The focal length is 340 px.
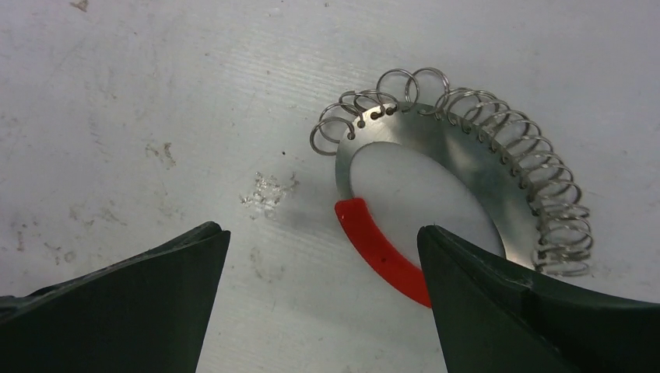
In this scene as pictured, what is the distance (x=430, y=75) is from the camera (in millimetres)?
171

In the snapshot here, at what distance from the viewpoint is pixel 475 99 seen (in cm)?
17.1

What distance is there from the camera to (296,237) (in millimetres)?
200

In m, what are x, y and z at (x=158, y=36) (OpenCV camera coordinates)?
(-0.095, -0.084, 0.189)

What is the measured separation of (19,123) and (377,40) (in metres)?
0.229

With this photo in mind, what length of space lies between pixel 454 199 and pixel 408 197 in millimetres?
24

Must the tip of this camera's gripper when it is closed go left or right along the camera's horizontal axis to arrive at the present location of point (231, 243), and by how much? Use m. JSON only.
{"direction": "left", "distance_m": 0.056}

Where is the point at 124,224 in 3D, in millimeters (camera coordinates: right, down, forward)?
(-132, 25, 217)

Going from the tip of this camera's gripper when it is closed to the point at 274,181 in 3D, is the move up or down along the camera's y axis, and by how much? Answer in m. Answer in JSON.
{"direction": "up", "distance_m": 0.021}

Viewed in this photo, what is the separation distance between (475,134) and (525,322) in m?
0.122

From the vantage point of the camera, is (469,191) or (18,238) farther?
(18,238)

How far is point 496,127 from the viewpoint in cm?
17.1

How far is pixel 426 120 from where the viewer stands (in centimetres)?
17.5

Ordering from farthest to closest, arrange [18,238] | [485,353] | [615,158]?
[18,238] > [615,158] > [485,353]

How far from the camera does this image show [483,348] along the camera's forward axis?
0.087 meters

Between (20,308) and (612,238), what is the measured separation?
0.756ft

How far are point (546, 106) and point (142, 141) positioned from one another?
0.735 feet

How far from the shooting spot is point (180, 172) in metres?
0.203

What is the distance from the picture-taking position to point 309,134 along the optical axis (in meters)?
0.187

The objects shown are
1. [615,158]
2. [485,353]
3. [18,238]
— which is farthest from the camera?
[18,238]

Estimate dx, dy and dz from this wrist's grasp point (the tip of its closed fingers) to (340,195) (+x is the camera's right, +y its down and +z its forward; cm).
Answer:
(1.0, -1.3, 4.2)

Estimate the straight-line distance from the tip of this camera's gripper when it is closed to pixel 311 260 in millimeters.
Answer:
59

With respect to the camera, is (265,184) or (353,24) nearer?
(353,24)

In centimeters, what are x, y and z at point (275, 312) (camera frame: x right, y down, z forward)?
(-3.3, 8.0, 21.3)

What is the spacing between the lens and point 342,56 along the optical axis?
176 mm

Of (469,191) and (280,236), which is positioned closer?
(469,191)

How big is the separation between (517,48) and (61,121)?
0.264m
